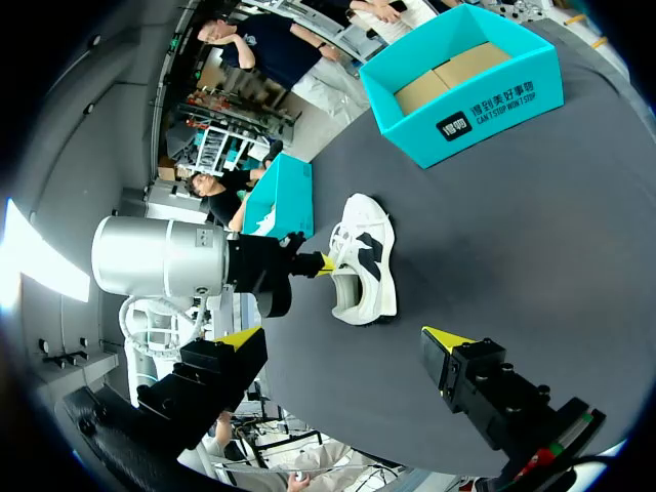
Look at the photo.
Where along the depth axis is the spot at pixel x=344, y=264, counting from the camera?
Around 40.7 centimetres.
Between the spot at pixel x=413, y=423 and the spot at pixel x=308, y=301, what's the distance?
Around 46.4 centimetres.
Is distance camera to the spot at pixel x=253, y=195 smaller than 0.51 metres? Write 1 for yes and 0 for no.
0
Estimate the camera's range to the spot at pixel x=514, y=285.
Around 25.2 centimetres.
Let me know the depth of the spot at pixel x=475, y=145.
Around 32.1 centimetres.
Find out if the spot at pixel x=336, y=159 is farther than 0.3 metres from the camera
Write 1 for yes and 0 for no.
1
